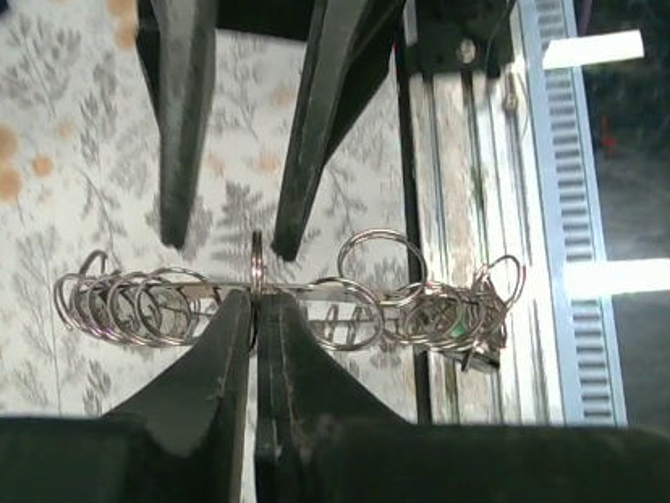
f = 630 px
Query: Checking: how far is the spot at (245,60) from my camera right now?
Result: 53.2 centimetres
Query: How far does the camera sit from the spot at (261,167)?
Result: 51.6 centimetres
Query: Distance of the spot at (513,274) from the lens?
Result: 47.7 centimetres
